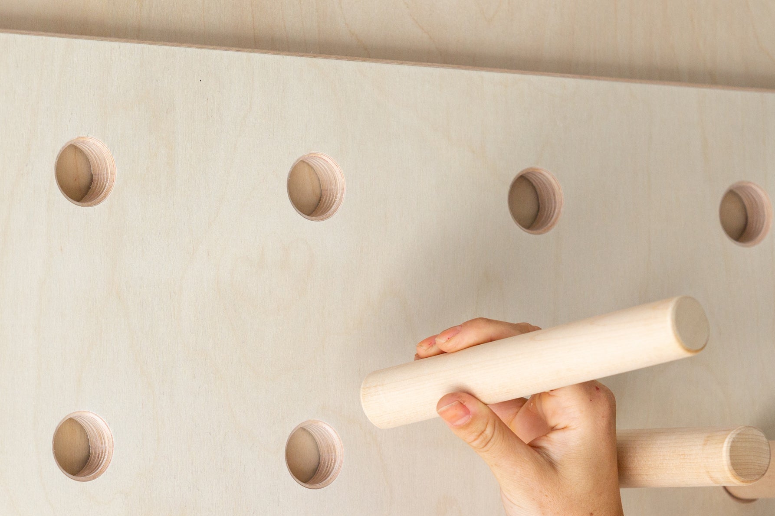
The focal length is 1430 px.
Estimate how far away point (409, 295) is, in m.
1.06
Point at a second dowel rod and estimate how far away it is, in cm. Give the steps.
Pixel: (691, 457)
Edges: (617, 458), (770, 453)
Span in pixels = √((770 − 617)² + (458 − 453)²) = 153 px
Actual span ≈ 9.8 cm
Depth = focal length × actual span ÷ span in pixels = 1430 × 9.8 ÷ 153 = 91.6 cm
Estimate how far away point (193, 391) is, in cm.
102.1
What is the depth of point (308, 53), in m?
1.07
